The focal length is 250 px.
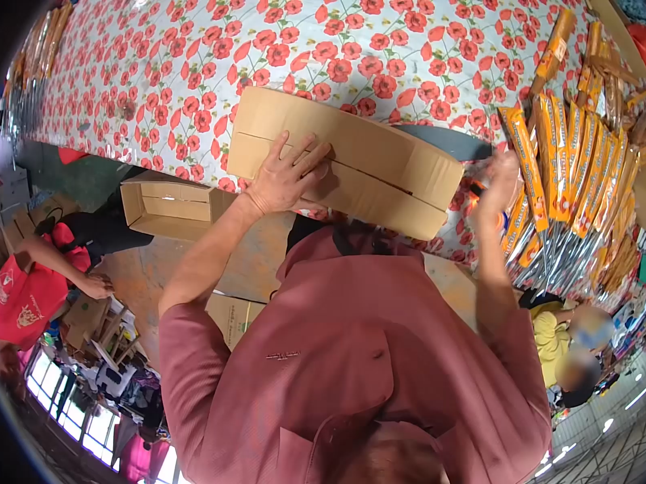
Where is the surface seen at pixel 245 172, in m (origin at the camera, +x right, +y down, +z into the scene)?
(-0.140, -0.122, 0.416)

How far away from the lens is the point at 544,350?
695mm

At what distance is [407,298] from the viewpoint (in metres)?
0.277

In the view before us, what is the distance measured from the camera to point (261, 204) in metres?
0.420

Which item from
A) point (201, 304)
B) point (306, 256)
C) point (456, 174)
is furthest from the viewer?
point (306, 256)

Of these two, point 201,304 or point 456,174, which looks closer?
point 201,304

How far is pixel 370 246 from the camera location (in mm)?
478

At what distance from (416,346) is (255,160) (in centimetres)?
37.0

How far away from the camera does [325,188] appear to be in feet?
1.405

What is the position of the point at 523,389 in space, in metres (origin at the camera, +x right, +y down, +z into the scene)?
(0.195, 0.153, 0.153)

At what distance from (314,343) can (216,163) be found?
0.465 meters

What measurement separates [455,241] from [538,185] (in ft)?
0.900

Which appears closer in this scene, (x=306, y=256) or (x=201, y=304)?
(x=201, y=304)

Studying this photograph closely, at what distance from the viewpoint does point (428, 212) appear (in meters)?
0.431

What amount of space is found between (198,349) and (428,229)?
43.2cm

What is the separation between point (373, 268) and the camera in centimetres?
32.3

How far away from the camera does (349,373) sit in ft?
0.680

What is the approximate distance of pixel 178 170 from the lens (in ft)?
1.741

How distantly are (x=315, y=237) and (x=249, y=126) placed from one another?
26.9cm

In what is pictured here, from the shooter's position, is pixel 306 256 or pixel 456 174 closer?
pixel 456 174

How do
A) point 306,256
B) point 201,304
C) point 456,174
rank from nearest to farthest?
point 201,304
point 456,174
point 306,256

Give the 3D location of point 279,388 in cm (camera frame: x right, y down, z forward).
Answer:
(-4.4, 13.9, 20.4)

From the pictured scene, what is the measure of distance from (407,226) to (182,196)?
0.795 m
